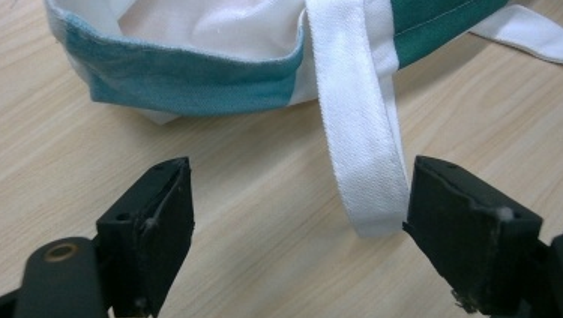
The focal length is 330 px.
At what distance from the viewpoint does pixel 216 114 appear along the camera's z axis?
0.137 metres

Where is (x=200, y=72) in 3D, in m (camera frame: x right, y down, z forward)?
(-0.030, -0.031, 0.118)

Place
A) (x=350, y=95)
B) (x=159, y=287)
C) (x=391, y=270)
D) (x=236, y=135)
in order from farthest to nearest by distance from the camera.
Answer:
(x=236, y=135) → (x=391, y=270) → (x=350, y=95) → (x=159, y=287)

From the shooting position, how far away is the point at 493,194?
0.075 m

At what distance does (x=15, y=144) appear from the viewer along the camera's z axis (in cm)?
16.3

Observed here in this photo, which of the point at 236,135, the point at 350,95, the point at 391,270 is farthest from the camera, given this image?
the point at 236,135

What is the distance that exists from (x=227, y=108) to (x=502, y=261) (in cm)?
10.5

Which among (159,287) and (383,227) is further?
(383,227)

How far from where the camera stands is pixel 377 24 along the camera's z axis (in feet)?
0.467

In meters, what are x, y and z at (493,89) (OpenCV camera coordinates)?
(0.118, -0.039, 0.182)

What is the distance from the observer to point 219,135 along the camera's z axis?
0.551 feet

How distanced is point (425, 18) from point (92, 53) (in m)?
0.140

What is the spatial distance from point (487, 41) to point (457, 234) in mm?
166

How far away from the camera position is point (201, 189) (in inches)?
6.22

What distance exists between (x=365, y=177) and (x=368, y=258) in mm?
50

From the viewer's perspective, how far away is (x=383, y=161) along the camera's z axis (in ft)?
0.384

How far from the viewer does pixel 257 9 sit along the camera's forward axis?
144 millimetres

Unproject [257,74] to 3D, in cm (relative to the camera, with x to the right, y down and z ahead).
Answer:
(-1.0, -3.4, 12.9)

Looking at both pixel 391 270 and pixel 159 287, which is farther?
pixel 391 270

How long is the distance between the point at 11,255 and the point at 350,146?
15.7cm

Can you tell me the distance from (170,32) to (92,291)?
138mm

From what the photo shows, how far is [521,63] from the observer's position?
189 mm

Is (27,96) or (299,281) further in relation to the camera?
(27,96)
